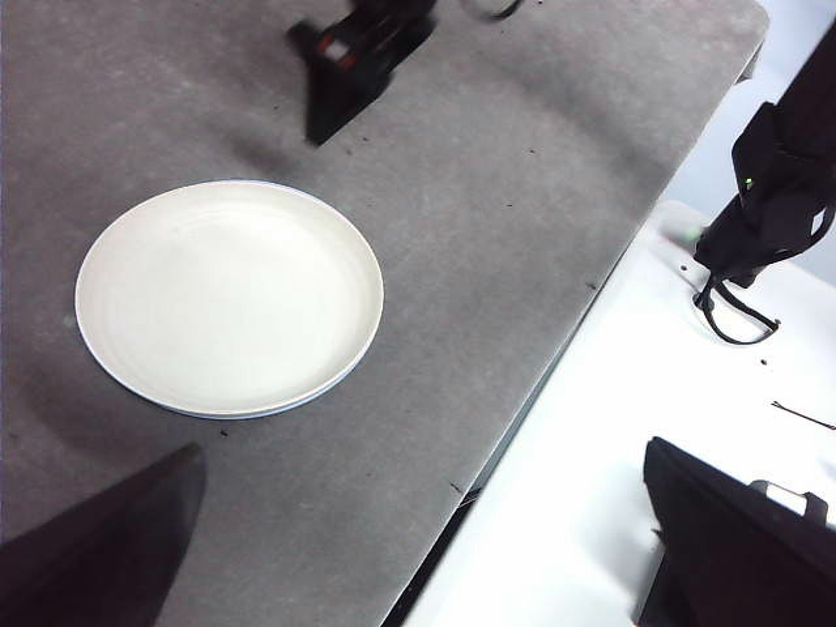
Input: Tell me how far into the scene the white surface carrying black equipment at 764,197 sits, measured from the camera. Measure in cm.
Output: around 45.0 cm
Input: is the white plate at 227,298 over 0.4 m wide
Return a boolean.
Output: false
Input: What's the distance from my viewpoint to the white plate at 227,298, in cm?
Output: around 43.9 cm
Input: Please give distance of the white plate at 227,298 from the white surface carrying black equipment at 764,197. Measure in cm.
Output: around 40.9 cm
